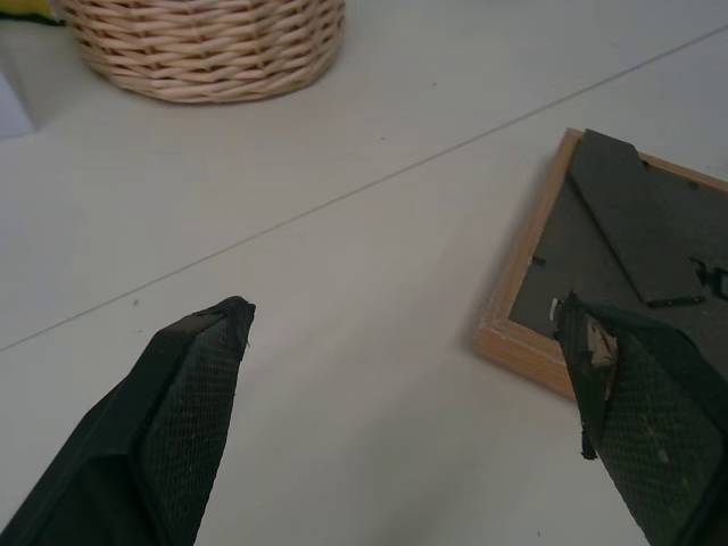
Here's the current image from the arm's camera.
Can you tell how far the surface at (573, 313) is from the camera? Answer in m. Depth: 0.093 metres.
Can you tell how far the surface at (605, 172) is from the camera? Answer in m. Depth: 0.239 metres.
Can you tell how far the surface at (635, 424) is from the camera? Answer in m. Depth: 0.072 metres.
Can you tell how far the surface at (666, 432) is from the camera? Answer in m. Depth: 0.066 metres.
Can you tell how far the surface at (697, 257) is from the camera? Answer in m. Depth: 0.209 metres.
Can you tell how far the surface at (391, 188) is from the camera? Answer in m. Depth: 0.249 metres.
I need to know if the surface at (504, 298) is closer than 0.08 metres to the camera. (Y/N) N
